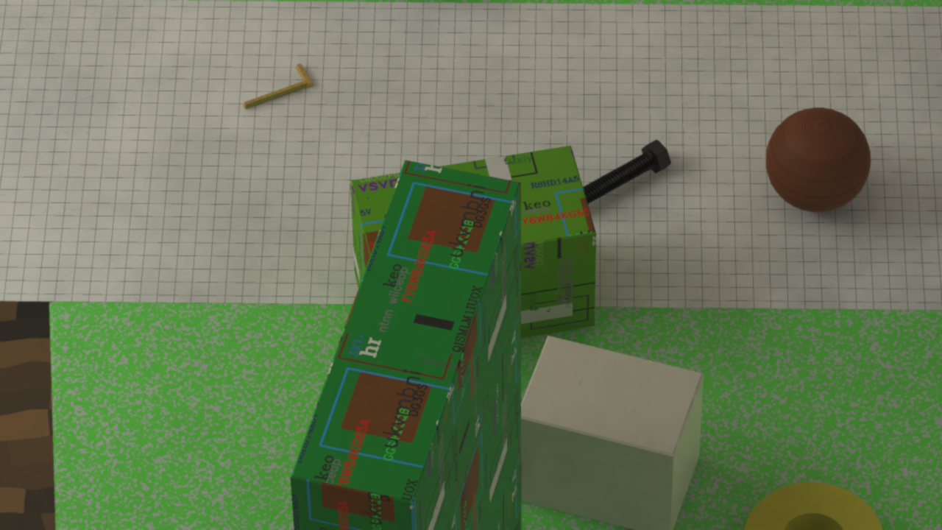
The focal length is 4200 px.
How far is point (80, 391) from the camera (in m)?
2.21
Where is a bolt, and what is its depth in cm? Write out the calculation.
Pixel: (629, 171)
Opposite edges: (586, 198), (667, 149)
Apparent size = √((667 − 586)² + (198 − 149)²) = 95 px
Actual size ≈ 5.3 cm
Distance from the camera = focal length × actual size / apparent size = 4200 × 5.3 / 95 = 234.3 cm
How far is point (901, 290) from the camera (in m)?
2.25
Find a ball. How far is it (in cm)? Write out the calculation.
Pixel: (817, 160)
Opposite edges: (765, 159), (870, 159)
Apparent size = 870 − 765 = 105 px
Actual size ≈ 5.6 cm
Distance from the camera = focal length × actual size / apparent size = 4200 × 5.6 / 105 = 224.0 cm
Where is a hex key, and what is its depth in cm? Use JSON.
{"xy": [284, 90], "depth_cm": 233.6}
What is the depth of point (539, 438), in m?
2.12
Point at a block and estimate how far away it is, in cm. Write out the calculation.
Pixel: (609, 435)
Opposite edges: (588, 517), (628, 355)
Apparent size = √((628 − 588)² + (517 − 355)²) = 167 px
Actual size ≈ 8.8 cm
Distance from the camera = focal length × actual size / apparent size = 4200 × 8.8 / 167 = 221.3 cm
